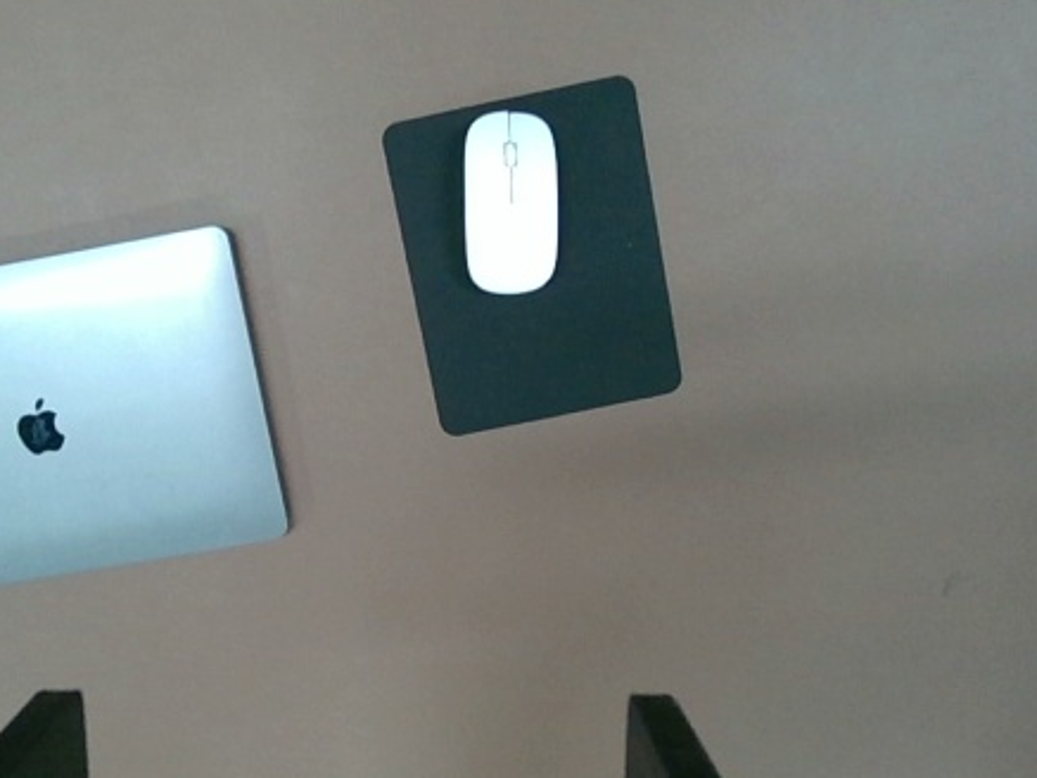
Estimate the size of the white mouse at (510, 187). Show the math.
True size ≈ 11.1 cm
Edges: (510, 112), (510, 292)
Size in the image = 292 − 112 = 180 px
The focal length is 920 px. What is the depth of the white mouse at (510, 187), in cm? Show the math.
Distance = focal length × true size / size in the image = 920 × 11.1 / 180 = 56.7 cm
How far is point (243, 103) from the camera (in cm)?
58.7
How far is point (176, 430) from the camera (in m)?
0.614
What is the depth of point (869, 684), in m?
0.653
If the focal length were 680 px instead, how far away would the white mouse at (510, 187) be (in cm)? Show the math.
Distance = focal length × true size / size in the image = 680 × 11.1 / 180 = 41.9 cm
